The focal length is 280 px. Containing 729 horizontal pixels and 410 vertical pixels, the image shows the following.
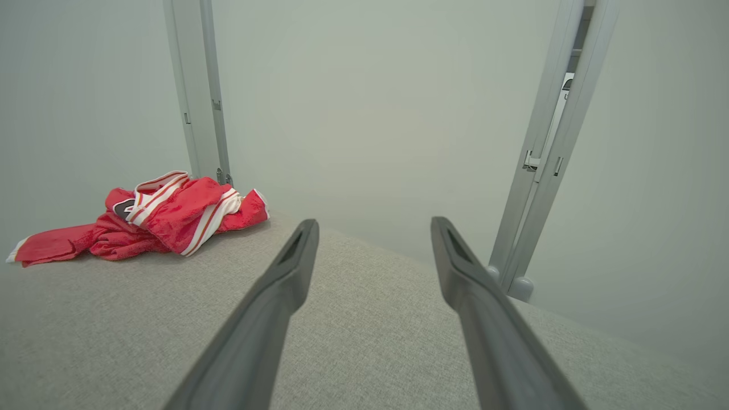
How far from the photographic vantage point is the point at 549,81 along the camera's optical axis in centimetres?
47.5

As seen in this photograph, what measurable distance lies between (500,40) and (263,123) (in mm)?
697

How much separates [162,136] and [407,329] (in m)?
1.020

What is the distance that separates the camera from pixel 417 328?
0.274 meters

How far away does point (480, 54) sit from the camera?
520 millimetres

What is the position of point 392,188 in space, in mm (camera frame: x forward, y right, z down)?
(704, 69, -39)

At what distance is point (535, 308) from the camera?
0.328m

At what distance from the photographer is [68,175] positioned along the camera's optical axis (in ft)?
2.436

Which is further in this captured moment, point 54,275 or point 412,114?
point 412,114

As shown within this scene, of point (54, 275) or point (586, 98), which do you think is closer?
point (54, 275)

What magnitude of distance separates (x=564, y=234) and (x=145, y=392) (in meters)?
0.643

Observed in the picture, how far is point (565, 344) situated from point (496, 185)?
0.350 metres

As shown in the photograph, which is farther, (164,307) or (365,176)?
(365,176)

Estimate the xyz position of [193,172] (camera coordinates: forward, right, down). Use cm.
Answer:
(102.2, -63.0, -11.5)

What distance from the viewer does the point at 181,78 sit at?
2.989 ft

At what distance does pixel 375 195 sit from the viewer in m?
0.738

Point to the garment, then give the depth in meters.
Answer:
[171,216], 0.344 meters

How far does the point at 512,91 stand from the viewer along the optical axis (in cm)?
50.9
